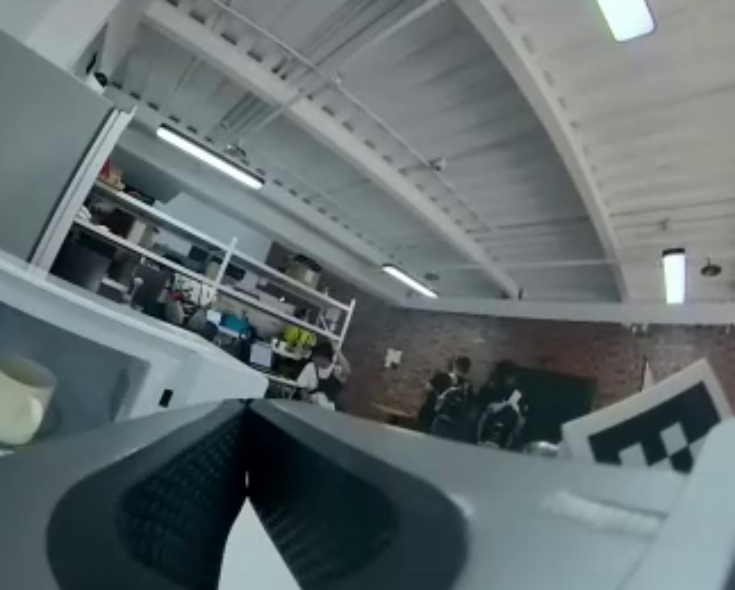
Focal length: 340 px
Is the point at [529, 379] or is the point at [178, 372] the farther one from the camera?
the point at [529, 379]
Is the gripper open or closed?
Closed, or nearly so
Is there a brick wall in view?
Yes
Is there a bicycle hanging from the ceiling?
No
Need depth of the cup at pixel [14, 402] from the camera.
approx. 0.24 meters
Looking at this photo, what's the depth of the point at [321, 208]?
approx. 3.78 meters
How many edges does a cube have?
12 edges
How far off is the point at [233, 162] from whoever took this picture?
approx. 2.56 meters
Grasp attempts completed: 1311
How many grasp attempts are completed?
1311 attempts
